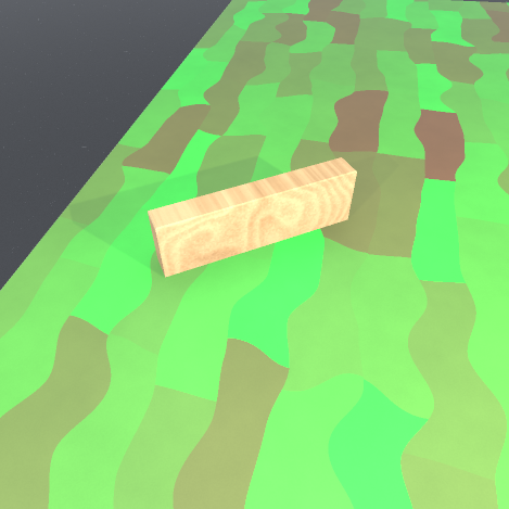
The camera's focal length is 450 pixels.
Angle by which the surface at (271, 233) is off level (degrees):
90
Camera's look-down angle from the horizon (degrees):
46
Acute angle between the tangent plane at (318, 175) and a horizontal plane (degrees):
1
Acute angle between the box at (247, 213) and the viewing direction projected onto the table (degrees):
66
